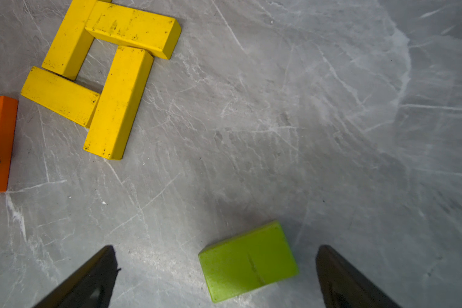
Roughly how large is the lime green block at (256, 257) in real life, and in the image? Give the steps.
True span ≈ 5.7 cm
Edge pixels: (204, 276), (288, 246)
Span in pixels = sqrt((288 - 204)^2 + (276 - 246)^2) = 89 px
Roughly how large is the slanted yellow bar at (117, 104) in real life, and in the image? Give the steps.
True span ≈ 9.0 cm
Edge pixels: (101, 156), (136, 48)
Span in pixels = sqrt((136 - 101)^2 + (156 - 48)^2) = 114 px
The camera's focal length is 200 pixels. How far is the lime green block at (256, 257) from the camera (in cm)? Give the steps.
Depth = focal length * true span / span in pixels = 200 * 5.7 / 89 = 12.8 cm
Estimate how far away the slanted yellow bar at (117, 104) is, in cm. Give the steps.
Depth = focal length * true span / span in pixels = 200 * 9.0 / 114 = 15.8 cm
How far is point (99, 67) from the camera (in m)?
0.201
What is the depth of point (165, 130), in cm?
17.3
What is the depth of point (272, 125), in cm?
15.3
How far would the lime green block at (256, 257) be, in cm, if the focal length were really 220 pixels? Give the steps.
Depth = focal length * true span / span in pixels = 220 * 5.7 / 89 = 14.1 cm
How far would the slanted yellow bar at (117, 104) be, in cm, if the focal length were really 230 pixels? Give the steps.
Depth = focal length * true span / span in pixels = 230 * 9.0 / 114 = 18.2 cm
